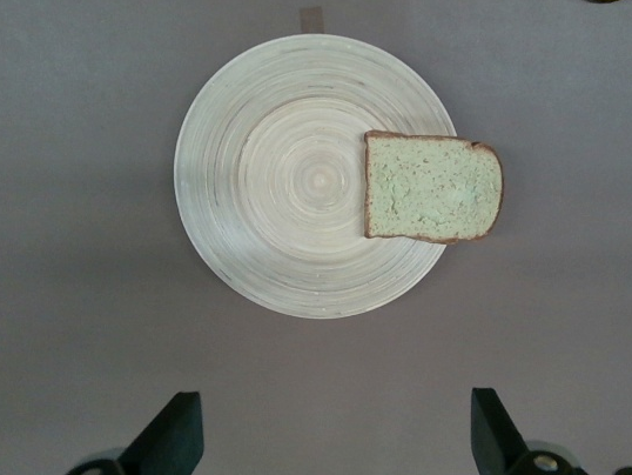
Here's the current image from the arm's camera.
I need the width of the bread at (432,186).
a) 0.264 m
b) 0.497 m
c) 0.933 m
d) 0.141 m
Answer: d
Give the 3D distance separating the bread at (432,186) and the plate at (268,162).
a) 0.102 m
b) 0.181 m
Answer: b
